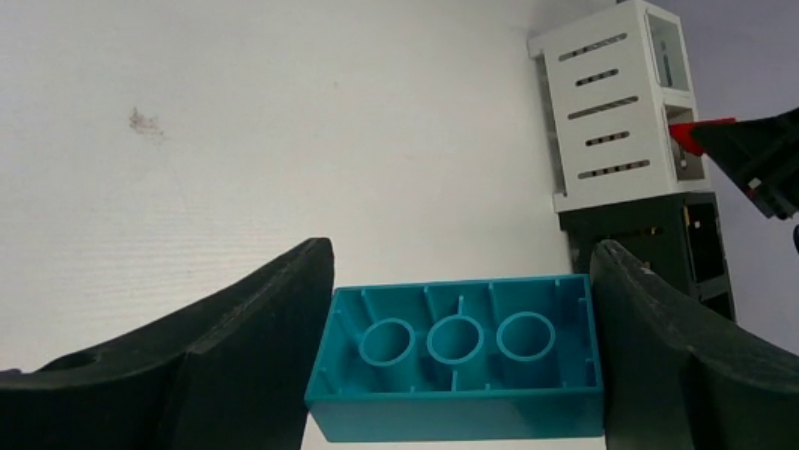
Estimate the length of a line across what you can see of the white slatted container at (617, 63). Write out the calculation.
Physical size ≈ 18.5 cm
Edges: (602, 11), (632, 199)
Size in pixels = √((632 - 602)² + (199 - 11)²) = 190 px
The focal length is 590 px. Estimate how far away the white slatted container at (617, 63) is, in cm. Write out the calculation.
Depth = focal length × physical size / size in pixels = 590 × 18.5 / 190 = 57.4 cm
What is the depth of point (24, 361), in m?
0.27
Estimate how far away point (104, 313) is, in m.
0.30
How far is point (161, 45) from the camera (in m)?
0.34
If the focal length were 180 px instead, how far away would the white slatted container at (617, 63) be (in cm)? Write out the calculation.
Depth = focal length × physical size / size in pixels = 180 × 18.5 / 190 = 17.5 cm
